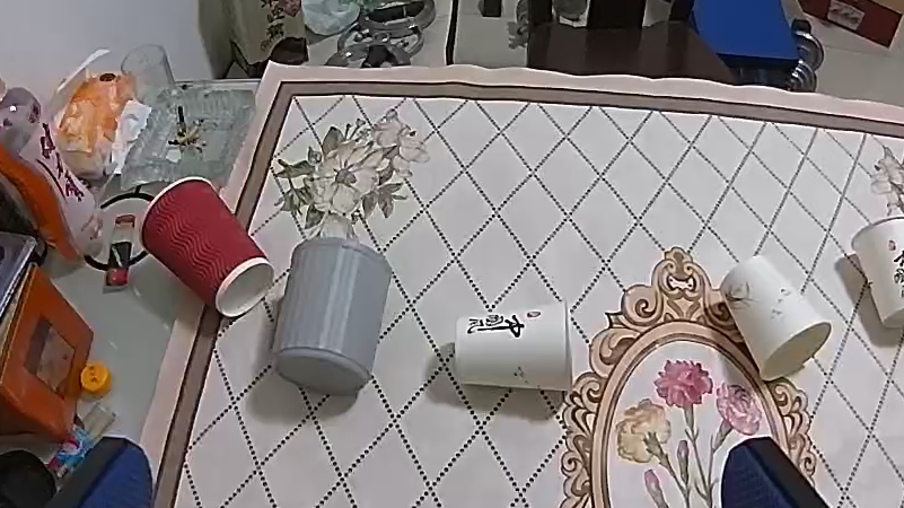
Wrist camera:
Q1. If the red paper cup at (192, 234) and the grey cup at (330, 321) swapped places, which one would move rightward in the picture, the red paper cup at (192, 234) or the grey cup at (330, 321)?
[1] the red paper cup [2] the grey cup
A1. [1]

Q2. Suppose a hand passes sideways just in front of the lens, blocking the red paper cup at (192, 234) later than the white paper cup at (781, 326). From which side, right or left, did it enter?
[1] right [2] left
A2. [1]

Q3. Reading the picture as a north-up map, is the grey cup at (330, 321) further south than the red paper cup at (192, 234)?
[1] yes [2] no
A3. [1]

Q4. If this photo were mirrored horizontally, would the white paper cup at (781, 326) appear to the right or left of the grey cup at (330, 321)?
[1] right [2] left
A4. [2]

